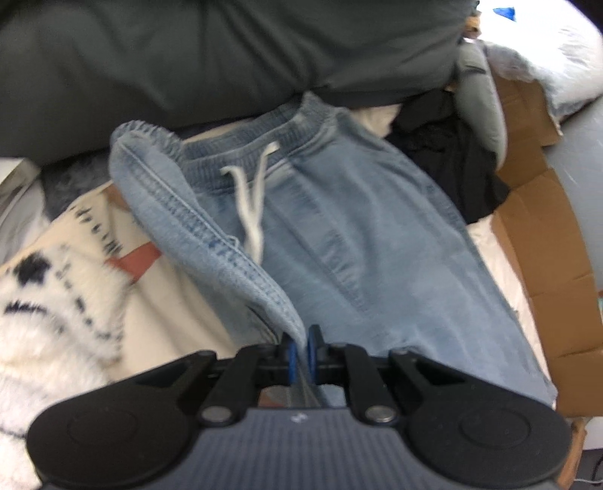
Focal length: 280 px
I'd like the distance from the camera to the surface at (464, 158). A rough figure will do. 41 centimeters
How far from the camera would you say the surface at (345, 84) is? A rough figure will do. 34 centimeters
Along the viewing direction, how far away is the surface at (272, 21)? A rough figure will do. 21 centimeters
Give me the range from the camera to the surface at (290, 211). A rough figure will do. 32 centimeters
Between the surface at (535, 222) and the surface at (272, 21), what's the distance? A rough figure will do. 73 centimeters
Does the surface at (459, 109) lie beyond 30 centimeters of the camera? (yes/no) Yes
